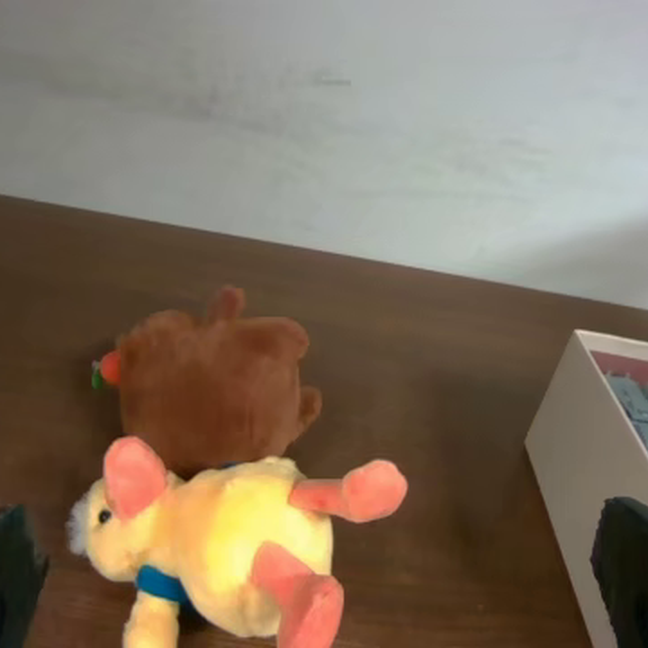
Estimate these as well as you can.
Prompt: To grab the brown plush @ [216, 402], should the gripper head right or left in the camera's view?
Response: left

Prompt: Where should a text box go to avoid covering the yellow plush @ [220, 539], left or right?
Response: right

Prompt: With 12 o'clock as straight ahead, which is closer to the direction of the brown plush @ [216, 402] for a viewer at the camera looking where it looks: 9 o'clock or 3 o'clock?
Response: 9 o'clock

